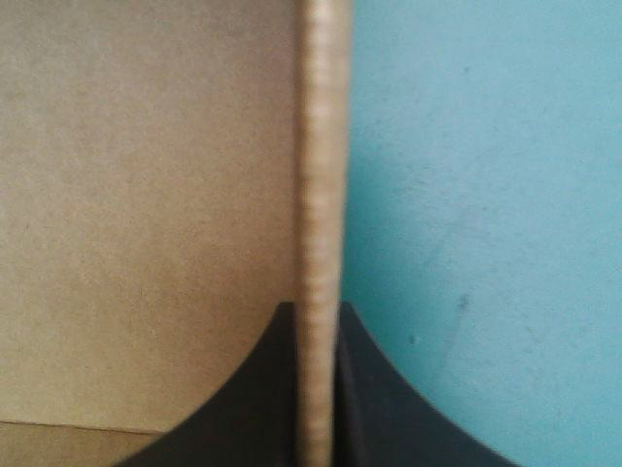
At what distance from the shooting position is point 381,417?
0.072 metres

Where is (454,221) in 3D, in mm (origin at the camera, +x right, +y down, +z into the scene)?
(90, 7, 299)

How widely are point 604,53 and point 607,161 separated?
6.5cm

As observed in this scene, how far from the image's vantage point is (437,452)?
0.204 feet

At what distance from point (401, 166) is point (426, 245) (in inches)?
2.05

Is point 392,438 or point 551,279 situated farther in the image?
point 551,279

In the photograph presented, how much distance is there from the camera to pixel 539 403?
28.4cm

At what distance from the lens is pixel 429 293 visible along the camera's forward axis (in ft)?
0.983

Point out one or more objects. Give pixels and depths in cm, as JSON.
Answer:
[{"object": "teal-green cover", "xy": [486, 196], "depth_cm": 29.7}]

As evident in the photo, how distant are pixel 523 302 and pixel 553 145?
9.6 cm

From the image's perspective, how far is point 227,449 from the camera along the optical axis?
62mm

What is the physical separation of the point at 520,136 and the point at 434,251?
8.7cm

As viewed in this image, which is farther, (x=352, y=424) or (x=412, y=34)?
(x=412, y=34)

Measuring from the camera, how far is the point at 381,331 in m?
0.303

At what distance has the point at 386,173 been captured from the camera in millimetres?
308

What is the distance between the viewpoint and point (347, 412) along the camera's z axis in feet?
0.247

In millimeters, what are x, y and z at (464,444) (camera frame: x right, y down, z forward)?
(21, 31, 65)
